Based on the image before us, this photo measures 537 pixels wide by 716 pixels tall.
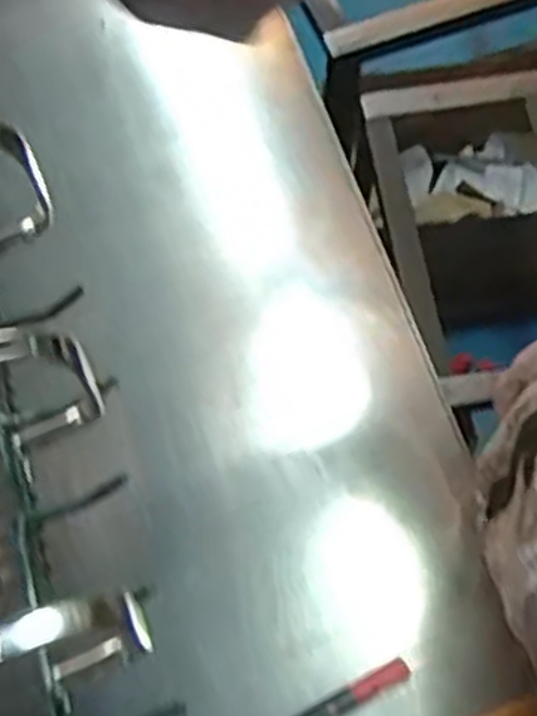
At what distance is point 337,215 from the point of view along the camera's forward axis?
0.741m

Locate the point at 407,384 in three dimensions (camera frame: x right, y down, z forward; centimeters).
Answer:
(11.7, 2.2, 79.5)

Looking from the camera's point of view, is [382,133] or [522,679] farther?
[382,133]

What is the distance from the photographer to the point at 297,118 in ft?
2.500

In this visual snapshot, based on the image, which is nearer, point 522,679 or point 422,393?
point 522,679

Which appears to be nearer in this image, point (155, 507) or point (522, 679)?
point (522, 679)

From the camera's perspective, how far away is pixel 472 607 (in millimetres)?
675

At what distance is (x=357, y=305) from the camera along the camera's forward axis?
777 mm

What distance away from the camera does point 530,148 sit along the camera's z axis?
1334 mm

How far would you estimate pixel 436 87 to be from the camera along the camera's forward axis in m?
0.875

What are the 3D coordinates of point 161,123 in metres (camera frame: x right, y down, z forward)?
(-0.089, -0.198, 0.813)

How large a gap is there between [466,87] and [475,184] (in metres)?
0.418

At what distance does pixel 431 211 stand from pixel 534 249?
168mm

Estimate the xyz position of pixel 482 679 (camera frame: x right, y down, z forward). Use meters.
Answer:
(0.148, 0.221, 0.648)

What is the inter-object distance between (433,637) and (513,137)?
887mm

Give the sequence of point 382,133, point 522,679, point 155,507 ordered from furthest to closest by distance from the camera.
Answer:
point 382,133, point 155,507, point 522,679

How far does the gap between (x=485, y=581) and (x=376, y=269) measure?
10.02 inches

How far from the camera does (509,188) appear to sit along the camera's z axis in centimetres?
127.3

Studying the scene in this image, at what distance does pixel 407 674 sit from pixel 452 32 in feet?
1.939

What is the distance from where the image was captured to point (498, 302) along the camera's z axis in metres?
1.260

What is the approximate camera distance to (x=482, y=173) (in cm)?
129.2

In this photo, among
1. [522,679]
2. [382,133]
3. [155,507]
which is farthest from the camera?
[382,133]

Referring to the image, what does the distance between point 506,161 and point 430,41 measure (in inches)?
17.49
